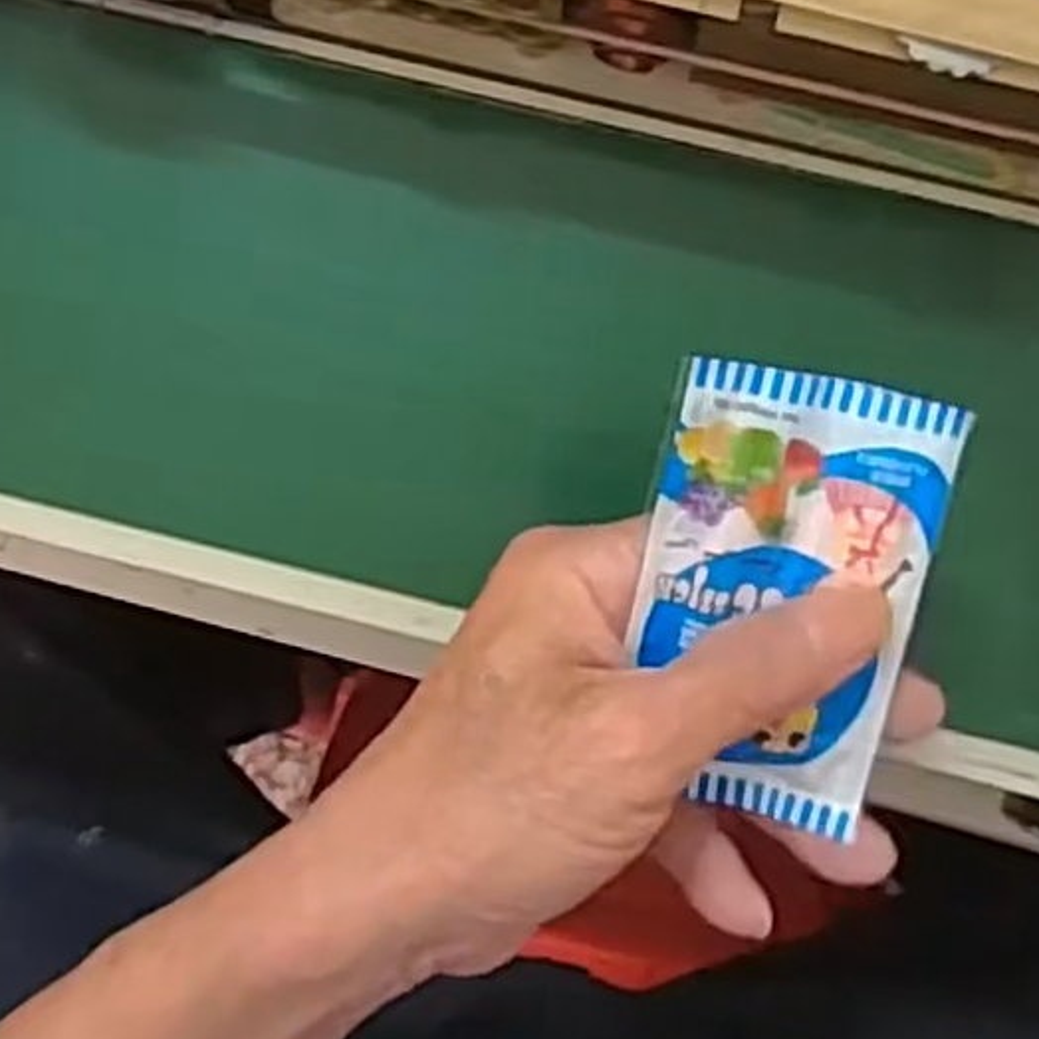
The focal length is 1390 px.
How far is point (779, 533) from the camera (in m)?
0.315
